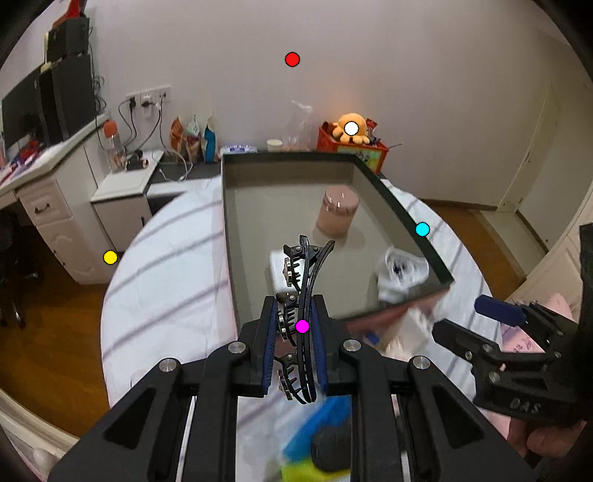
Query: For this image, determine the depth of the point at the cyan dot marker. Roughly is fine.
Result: Approx. 0.35 m.
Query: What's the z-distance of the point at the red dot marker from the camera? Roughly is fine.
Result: Approx. 0.82 m.
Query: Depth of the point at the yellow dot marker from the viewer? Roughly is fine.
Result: Approx. 0.91 m.
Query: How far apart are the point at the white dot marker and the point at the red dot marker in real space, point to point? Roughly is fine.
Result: Approx. 0.45 m.
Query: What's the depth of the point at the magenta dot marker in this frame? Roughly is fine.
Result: Approx. 0.11 m.
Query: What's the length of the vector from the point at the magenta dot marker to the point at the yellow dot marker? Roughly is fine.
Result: Approx. 1.23 m.
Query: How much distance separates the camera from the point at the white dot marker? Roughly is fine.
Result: Approx. 0.98 m.
